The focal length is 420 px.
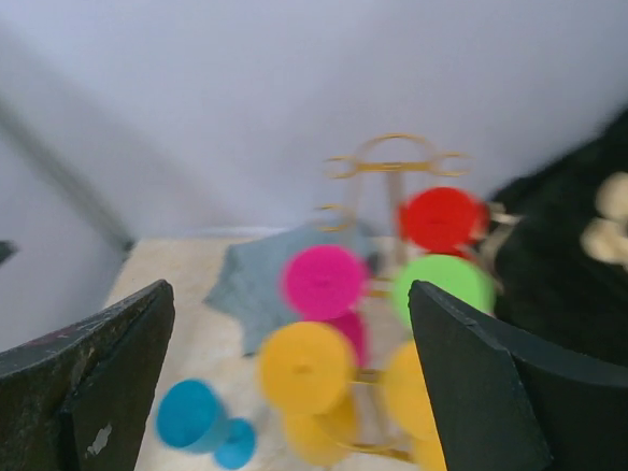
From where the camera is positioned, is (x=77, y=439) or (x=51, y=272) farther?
(x=51, y=272)

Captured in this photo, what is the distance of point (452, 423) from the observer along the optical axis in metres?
0.11

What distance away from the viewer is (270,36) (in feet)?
1.82

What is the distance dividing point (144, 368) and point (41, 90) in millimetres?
767

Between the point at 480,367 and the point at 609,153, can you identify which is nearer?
the point at 480,367

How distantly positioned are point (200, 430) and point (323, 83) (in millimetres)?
504

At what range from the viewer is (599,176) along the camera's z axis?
0.48 meters

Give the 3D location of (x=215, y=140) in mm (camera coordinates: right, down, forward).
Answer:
(-170, -165, 723)

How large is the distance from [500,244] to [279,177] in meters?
0.39

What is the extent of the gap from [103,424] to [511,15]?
0.56 m

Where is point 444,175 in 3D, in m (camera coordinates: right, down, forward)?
(0.215, -0.099, 0.697)

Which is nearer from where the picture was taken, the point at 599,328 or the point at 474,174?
the point at 599,328

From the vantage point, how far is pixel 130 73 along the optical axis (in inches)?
25.19

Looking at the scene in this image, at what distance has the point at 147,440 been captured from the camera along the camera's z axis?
680mm

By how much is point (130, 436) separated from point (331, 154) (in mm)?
627

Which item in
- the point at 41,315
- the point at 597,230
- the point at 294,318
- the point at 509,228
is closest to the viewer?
the point at 597,230

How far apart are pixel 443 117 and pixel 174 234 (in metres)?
0.65

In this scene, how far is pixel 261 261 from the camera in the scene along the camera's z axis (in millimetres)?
813

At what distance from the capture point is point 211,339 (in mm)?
771

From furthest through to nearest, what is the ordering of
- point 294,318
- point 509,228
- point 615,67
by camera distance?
point 294,318 > point 509,228 > point 615,67

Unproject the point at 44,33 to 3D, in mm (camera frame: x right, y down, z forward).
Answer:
(-401, -300, 606)

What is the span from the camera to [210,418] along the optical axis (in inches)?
21.86

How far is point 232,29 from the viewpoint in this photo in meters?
0.56
